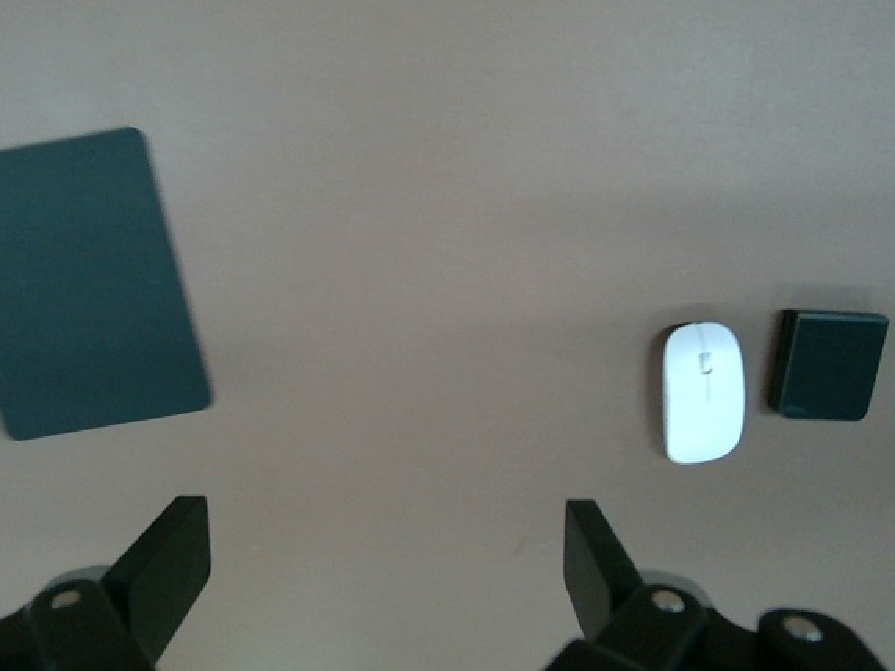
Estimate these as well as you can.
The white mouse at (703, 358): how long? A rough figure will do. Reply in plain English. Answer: The length of the white mouse at (703, 358) is about 11 cm.
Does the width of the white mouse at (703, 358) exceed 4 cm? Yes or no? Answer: yes
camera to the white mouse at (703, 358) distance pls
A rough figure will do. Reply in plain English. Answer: The camera is separated from the white mouse at (703, 358) by 44 cm.
